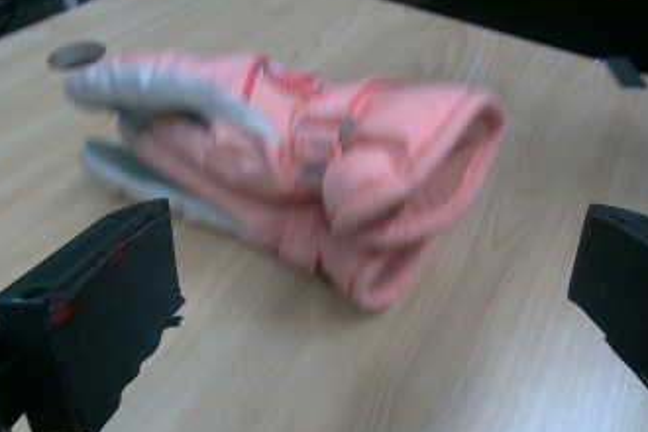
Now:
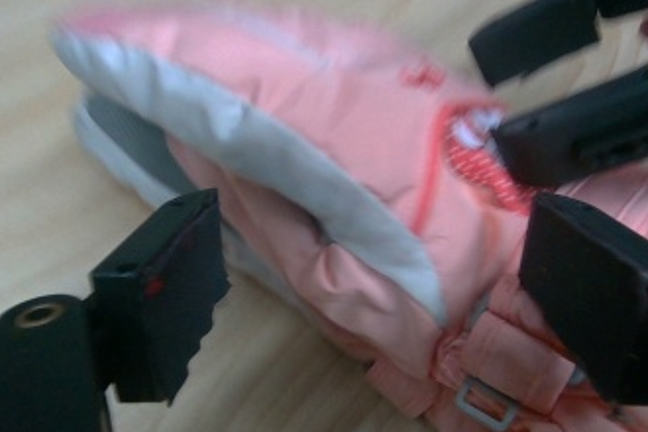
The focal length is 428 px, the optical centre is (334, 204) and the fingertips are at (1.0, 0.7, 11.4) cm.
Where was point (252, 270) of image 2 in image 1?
[199, 214]
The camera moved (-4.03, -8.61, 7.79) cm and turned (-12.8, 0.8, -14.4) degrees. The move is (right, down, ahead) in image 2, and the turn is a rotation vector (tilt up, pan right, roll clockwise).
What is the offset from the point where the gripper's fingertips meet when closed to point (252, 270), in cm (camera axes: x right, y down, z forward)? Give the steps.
Match in image 1: (199, 214)
Lens distortion: small
Without the rotation = (199, 214) rotated by (12.8, -0.8, 14.4) degrees = (202, 82)
Parallax in y = 82 − 270 = -188 px
Pixels from centre = 82 − 204 = -122 px
Depth = (focal length × move down − pixels from centre × move ahead) / parallax = (428 × (-8.61) − (-122) × 7.79) / (-188) = (-3685.08 − (-950.38)) / (-188) = -2734.7 / (-188) = 14.5 cm
Right of the camera = (x − centre x) × depth / focal length = (252 − 334) × 14.5 / 428 = -2.8 cm
Down from the camera = (y − centre y) × depth / focal length = (270 − 204) × 14.5 / 428 = 2.2 cm
From the fingertips = (right, down, depth) − fingertips = (-2.8, 2.2, 14.5) − (1.0, 0.7, 11.4) = (-3.8, 1.5, 3.1) cm
Would the fingertips close on that exact spot? no
